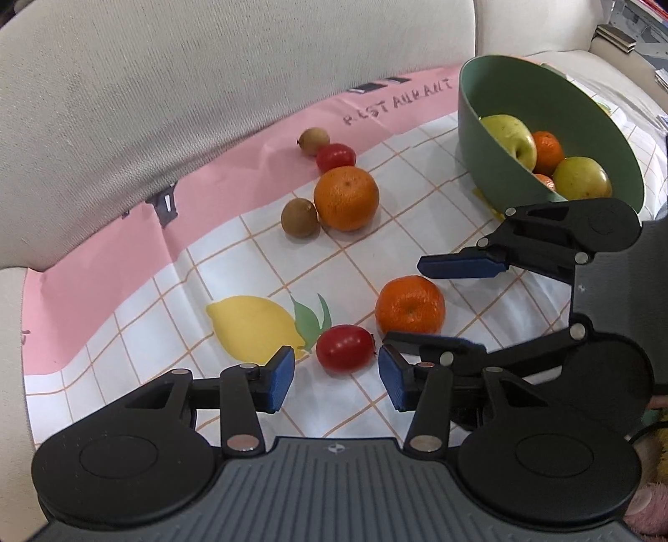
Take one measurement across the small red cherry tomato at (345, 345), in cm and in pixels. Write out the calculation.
Actual size: about 2.9 cm
Edges: (345, 324), (345, 374)
Size in the image = 374 - 324 = 50 px
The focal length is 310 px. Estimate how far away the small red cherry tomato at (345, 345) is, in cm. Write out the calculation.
Distance = focal length * actual size / size in the image = 310 * 2.9 / 50 = 18.0 cm
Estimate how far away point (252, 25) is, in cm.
23.0
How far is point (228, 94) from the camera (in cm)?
26.7
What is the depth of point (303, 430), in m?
0.17
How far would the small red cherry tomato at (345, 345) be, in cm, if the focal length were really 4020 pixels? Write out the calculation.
Distance = focal length * actual size / size in the image = 4020 * 2.9 / 50 = 233.2 cm
